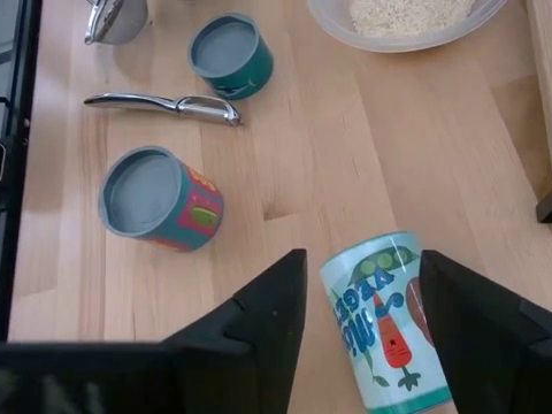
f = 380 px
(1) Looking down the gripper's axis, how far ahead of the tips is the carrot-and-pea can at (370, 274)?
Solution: 7.2 centimeters.
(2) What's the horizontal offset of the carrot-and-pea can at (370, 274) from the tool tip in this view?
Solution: About 0.9 centimeters right.
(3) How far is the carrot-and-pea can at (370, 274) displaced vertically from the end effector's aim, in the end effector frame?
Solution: Move 4.4 centimeters down.
